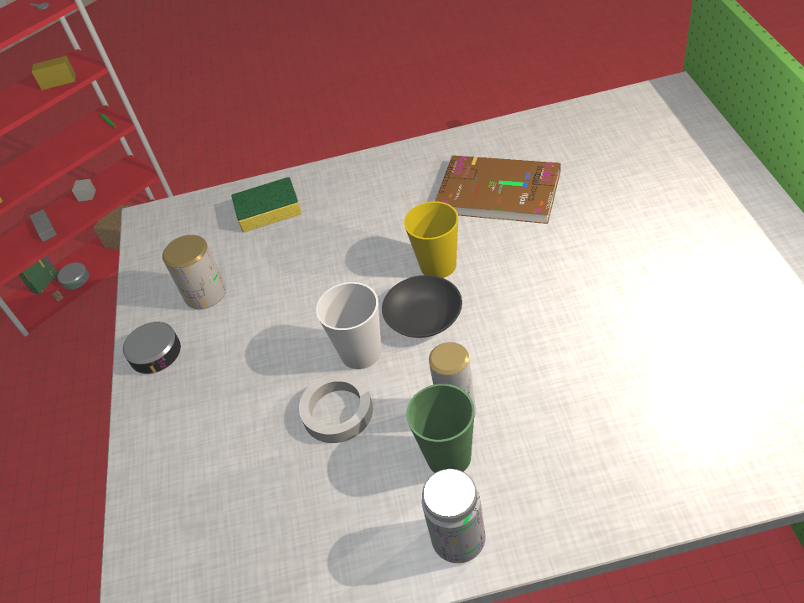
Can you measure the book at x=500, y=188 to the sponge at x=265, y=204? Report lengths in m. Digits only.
0.4
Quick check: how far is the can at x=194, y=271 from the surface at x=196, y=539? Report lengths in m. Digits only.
0.4
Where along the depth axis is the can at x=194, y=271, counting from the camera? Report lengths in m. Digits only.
1.3
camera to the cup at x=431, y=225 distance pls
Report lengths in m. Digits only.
1.3
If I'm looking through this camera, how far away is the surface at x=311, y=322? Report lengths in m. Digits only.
1.3
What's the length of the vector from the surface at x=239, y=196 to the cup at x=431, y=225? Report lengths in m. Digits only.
0.4
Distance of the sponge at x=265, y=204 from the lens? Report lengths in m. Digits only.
1.4
